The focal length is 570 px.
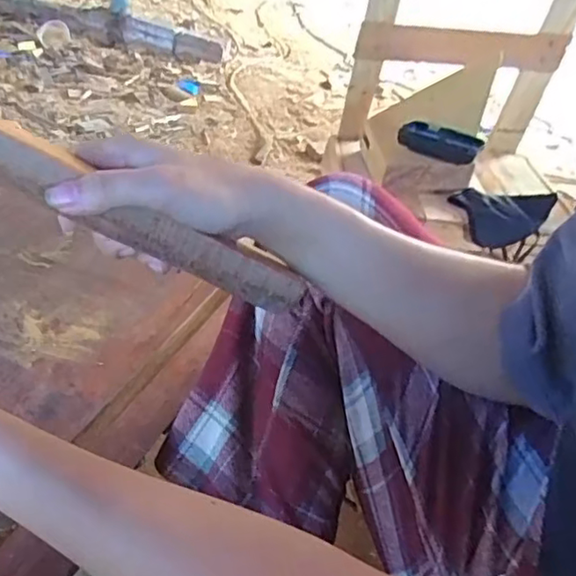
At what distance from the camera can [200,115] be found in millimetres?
1771

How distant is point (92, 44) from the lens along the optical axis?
2.08m

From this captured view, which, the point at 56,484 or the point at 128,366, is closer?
the point at 56,484

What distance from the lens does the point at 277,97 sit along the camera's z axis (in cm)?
210.7

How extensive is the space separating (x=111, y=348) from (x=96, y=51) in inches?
69.97

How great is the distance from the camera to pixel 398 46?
1.03m

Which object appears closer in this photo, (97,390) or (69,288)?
(97,390)

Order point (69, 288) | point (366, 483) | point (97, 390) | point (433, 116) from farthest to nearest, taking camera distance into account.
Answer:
point (433, 116)
point (69, 288)
point (97, 390)
point (366, 483)

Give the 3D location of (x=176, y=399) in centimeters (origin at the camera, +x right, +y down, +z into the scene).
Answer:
(-11.1, 11.0, 54.2)

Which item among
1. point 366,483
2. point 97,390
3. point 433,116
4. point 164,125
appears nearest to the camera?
point 366,483

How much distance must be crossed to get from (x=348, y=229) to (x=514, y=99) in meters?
0.82

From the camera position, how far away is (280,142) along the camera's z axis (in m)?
1.70

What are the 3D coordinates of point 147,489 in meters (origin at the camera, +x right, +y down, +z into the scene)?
(-0.068, 0.097, 0.258)

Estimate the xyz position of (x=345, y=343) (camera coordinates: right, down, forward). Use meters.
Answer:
(0.039, 0.047, 0.469)

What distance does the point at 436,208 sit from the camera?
35.30 inches

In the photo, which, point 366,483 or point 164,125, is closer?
point 366,483

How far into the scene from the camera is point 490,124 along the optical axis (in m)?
1.11

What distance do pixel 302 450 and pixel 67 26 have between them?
2.11m

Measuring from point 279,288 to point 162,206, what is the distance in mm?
93

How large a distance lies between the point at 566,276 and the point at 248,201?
185 millimetres

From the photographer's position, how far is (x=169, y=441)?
1.667ft

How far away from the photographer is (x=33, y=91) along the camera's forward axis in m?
1.63

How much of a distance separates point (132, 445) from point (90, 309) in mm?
197
